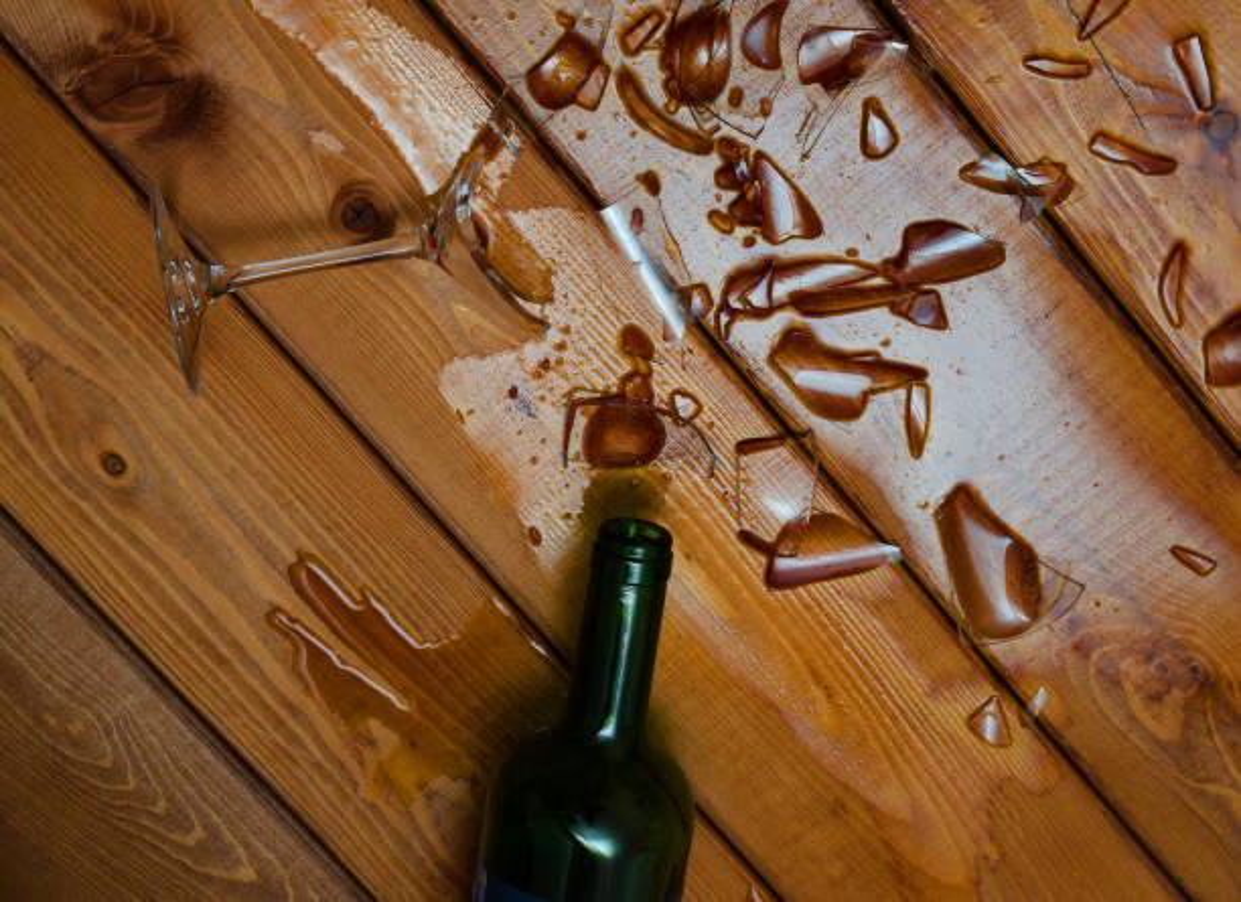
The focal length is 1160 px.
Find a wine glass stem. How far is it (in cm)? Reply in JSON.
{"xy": [321, 260], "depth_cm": 44.1}
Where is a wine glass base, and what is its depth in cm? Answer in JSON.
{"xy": [181, 284], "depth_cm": 43.3}
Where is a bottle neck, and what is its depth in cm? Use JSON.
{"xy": [619, 635], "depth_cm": 38.5}
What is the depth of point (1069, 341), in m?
0.451
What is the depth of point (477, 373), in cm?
44.9
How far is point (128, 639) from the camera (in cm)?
45.9
